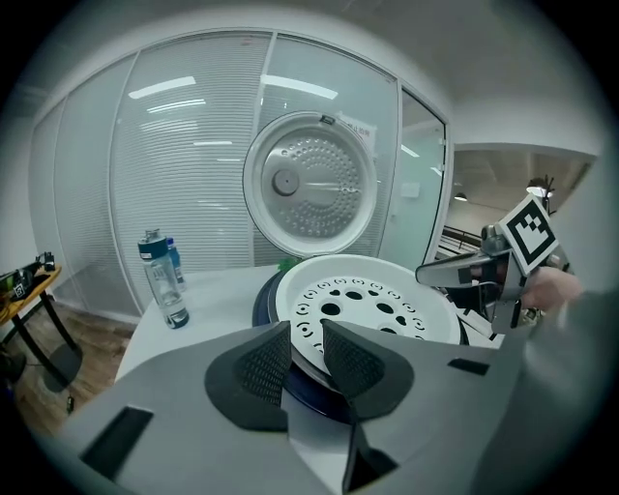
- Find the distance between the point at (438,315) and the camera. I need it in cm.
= 15.0
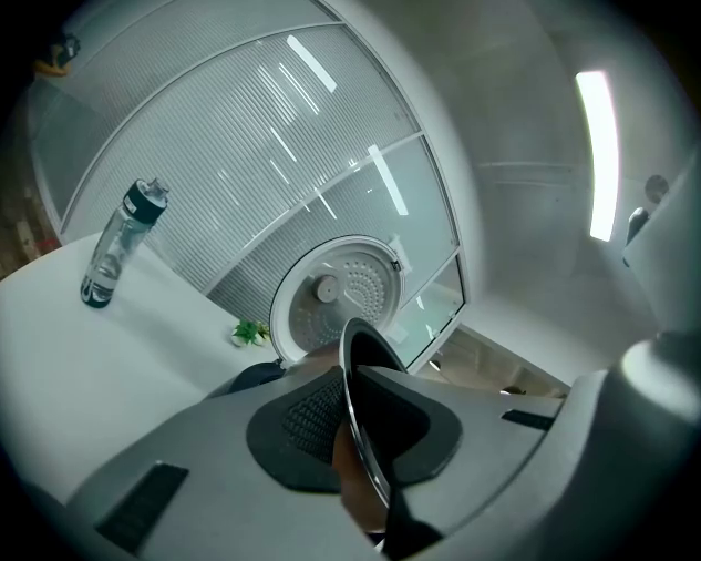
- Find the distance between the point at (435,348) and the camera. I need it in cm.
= 192.7
